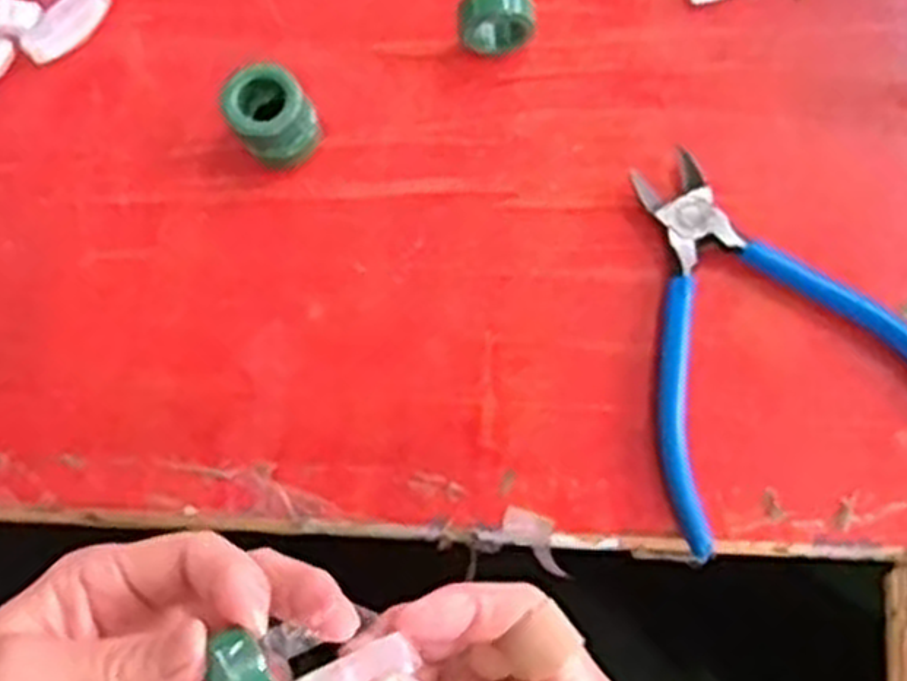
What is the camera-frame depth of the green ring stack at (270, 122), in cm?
44.7
